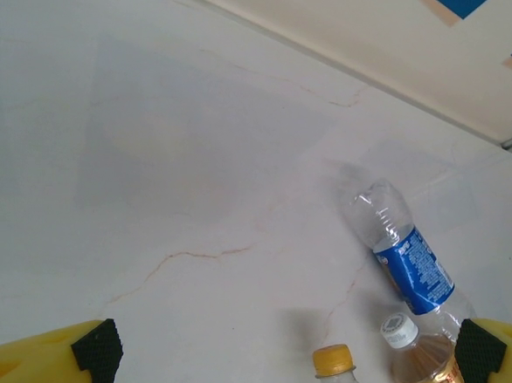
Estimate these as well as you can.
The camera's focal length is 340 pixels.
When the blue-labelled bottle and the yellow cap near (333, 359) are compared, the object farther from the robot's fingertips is the blue-labelled bottle.
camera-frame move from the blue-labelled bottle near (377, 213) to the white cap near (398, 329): 0.9 centimeters to the right, 10.4 centimeters down and 3.5 centimeters back
